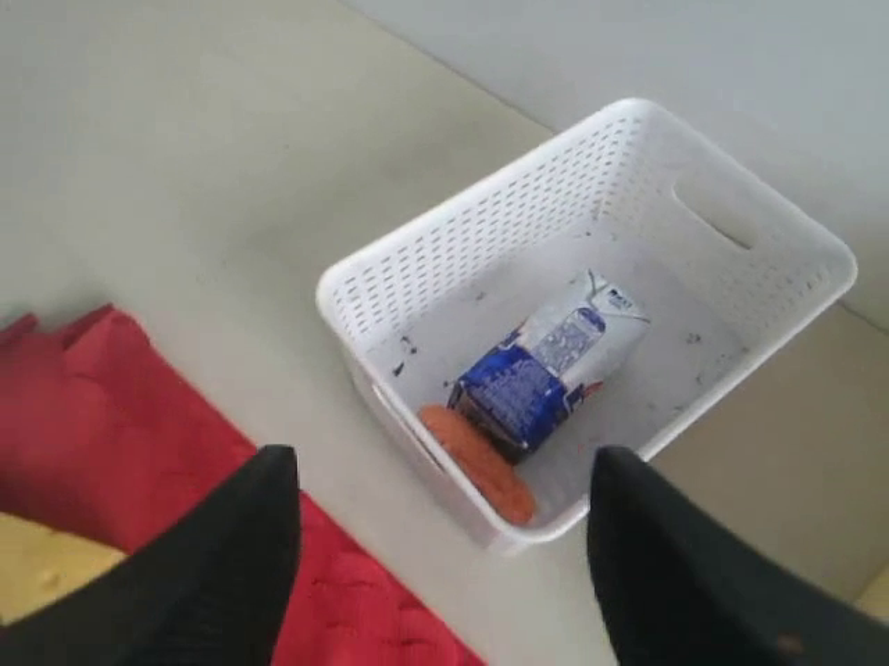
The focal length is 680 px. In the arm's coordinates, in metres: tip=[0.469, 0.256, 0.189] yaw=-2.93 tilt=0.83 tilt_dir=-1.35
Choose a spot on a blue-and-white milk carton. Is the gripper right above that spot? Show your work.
Blue-and-white milk carton: pixel (541, 376)
Going straight down, the gripper lands at: (438, 597)
Offset right in the picture ≈ 0.046 m
Offset up in the picture ≈ 0.091 m
Picture right, in the arm's axes = (cos(yaw), sin(yaw)) = (cos(-2.93), sin(-2.93)) = (-0.978, -0.210)
Picture up, in the arm's axes = (-sin(yaw), cos(yaw)) = (0.210, -0.978)
Move = offset right · picture right + offset up · picture up = 0.046 · (-0.978, -0.210) + 0.091 · (0.210, -0.978) = (-0.026, -0.099) m
Goal = tip + move = (0.469, 0.256) + (-0.026, -0.099) = (0.443, 0.157) m
Distance to move = √((-0.026)² + (-0.099)²) = 0.102 m
Lined up (within 0.02 m)? 0.102 ≥ 0.02, so no
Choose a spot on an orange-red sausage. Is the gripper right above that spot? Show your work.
Orange-red sausage: pixel (477, 465)
Going straight down, the gripper lands at: (438, 597)
Offset right in the picture ≈ 0.018 m
Offset up in the picture ≈ 0.054 m
Picture right, in the arm's axes = (cos(yaw), sin(yaw)) = (cos(-2.93), sin(-2.93)) = (-0.978, -0.210)
Picture up, in the arm's axes = (-sin(yaw), cos(yaw)) = (0.210, -0.978)
Move = offset right · picture right + offset up · picture up = 0.018 · (-0.978, -0.210) + 0.054 · (0.210, -0.978) = (-0.006, -0.057) m
Goal = tip + move = (0.469, 0.256) + (-0.006, -0.057) = (0.463, 0.199) m
Distance to move = √((-0.006)² + (-0.057)²) = 0.057 m
Lined up (within 0.02 m)? 0.057 ≥ 0.02, so no
